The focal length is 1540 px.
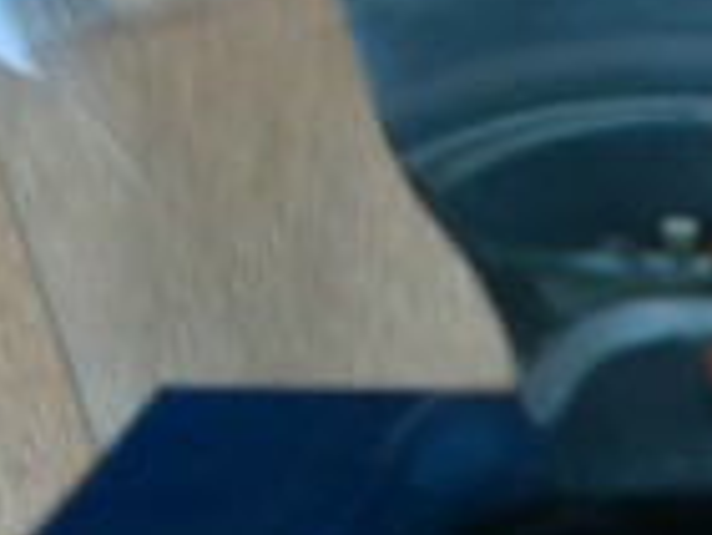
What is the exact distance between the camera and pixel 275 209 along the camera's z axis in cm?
30.5

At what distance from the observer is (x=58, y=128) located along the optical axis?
31.3 centimetres

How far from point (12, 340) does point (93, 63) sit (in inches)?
2.23

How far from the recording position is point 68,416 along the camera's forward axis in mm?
302

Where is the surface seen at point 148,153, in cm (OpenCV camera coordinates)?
(-4.0, -2.2, 31.0)

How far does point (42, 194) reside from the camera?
0.31 m

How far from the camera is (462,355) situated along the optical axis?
0.30m

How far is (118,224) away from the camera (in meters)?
0.31

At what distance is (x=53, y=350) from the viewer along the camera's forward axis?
30.5cm

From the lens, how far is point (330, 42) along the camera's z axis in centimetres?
31.0

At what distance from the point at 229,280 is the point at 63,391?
3.7 centimetres

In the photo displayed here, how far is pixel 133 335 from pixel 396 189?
0.06 m

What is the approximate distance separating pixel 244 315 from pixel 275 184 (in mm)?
26

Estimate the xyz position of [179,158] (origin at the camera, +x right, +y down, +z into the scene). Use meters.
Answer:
(-0.034, -0.021, 0.309)

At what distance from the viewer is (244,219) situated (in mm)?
305

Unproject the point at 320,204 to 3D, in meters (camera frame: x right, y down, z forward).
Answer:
(-0.007, -0.012, 0.304)
